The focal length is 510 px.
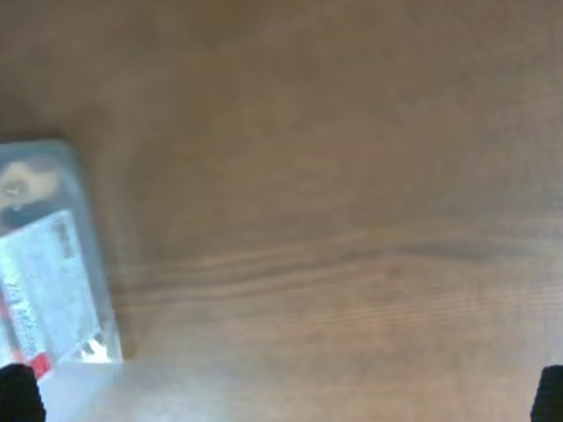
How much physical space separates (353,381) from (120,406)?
180mm

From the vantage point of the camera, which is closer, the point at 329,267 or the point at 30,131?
the point at 329,267

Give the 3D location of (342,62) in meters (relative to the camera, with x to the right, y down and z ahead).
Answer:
(0.030, -0.073, 0.251)

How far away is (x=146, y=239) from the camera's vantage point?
1.057 ft

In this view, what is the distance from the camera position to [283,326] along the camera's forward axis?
12.09 inches

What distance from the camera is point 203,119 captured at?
28.5 centimetres

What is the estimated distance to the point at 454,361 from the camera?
277mm

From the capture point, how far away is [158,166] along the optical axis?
30.4 centimetres

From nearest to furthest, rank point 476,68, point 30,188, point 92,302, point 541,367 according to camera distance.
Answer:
point 476,68, point 541,367, point 30,188, point 92,302

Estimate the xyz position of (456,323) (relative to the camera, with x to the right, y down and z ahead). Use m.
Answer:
(0.092, 0.059, 0.271)

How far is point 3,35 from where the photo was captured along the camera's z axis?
1.030 feet

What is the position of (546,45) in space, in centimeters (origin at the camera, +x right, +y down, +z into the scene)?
(11.5, -7.2, 22.0)

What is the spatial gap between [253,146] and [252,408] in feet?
0.56

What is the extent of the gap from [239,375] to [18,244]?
6.05 inches

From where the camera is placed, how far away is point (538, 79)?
8.86 inches

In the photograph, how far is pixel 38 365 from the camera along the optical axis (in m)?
0.27

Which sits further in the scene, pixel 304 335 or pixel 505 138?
pixel 304 335

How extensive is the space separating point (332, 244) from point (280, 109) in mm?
78

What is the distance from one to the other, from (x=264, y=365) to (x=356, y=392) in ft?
0.19

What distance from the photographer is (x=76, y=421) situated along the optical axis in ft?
1.30

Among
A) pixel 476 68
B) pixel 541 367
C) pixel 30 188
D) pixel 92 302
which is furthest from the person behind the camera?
pixel 92 302

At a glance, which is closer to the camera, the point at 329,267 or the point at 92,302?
the point at 329,267

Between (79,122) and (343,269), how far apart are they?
0.598 feet
